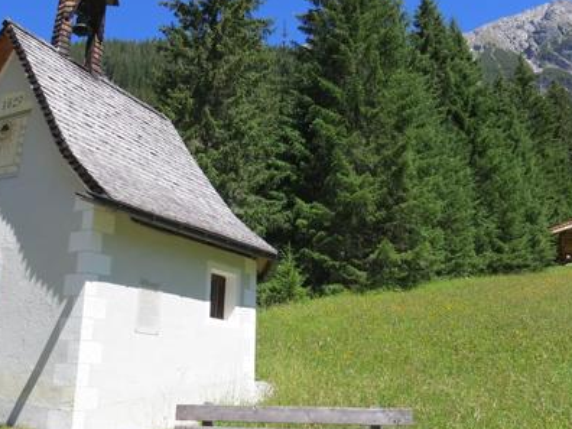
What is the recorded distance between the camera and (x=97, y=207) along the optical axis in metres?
8.99

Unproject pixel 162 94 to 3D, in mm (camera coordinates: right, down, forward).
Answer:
(-5492, -5351, 25611)

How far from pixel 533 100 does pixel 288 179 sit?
35166mm

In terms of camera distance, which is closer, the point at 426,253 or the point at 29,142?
the point at 29,142

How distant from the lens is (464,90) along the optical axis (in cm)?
3833

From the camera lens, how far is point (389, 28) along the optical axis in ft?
94.1

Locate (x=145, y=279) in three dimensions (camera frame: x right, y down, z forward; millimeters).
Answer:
(-2378, 1088, 9865)

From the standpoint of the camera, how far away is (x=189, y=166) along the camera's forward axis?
14.4m

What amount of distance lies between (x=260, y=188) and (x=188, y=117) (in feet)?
15.8

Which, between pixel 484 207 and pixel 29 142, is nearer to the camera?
pixel 29 142

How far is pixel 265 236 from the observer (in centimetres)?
2617

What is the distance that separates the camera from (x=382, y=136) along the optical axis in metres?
27.0

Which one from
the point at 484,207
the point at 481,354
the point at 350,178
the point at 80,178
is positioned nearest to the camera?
the point at 80,178

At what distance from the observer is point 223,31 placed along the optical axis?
25.5m

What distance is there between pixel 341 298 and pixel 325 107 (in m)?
9.97

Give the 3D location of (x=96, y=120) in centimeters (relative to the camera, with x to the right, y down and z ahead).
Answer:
(-372, -185, 1132)

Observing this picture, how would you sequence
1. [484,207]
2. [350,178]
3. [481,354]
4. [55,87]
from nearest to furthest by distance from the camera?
[55,87] < [481,354] < [350,178] < [484,207]

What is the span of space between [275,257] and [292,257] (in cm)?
1210

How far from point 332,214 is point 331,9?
10.8 m

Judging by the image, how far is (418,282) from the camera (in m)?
26.4

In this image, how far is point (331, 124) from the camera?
2701 centimetres

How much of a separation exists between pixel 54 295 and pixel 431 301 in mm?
15801

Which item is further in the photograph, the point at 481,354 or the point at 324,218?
the point at 324,218
